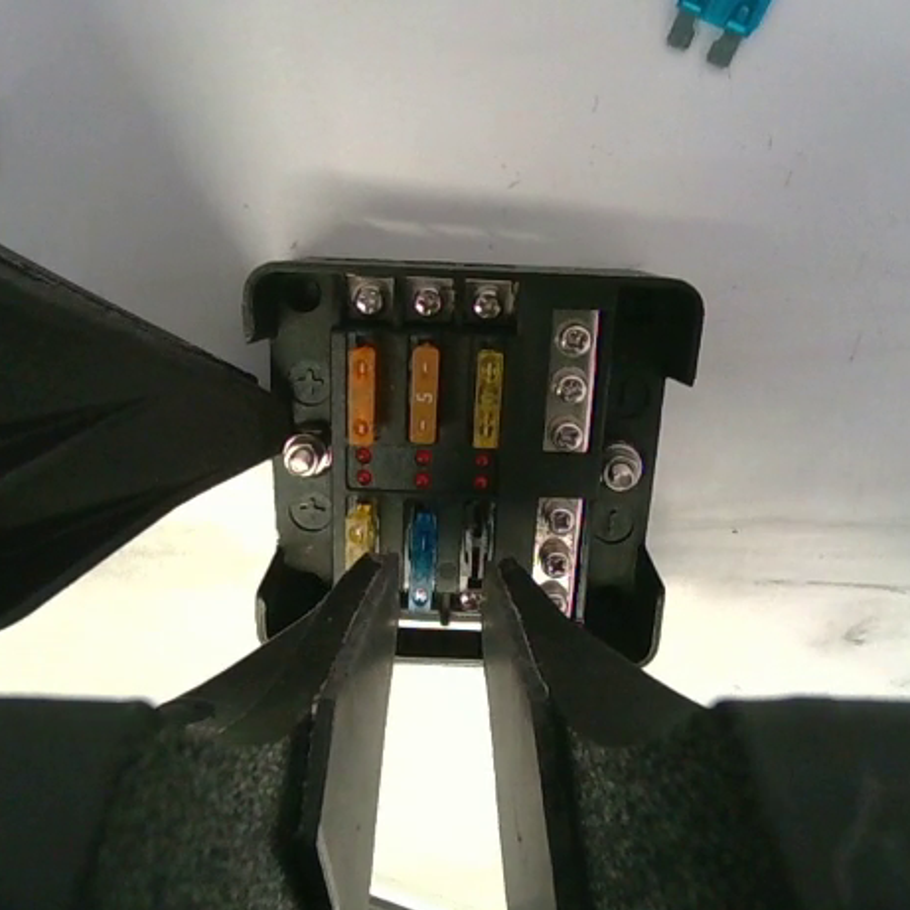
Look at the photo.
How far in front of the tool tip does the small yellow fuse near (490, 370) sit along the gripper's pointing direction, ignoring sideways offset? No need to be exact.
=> The approach-axis offset between the TCP and the small yellow fuse near (490, 370) is 4 cm.
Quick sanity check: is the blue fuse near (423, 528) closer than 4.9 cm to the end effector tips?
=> Yes
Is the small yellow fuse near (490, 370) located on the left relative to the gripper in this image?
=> No
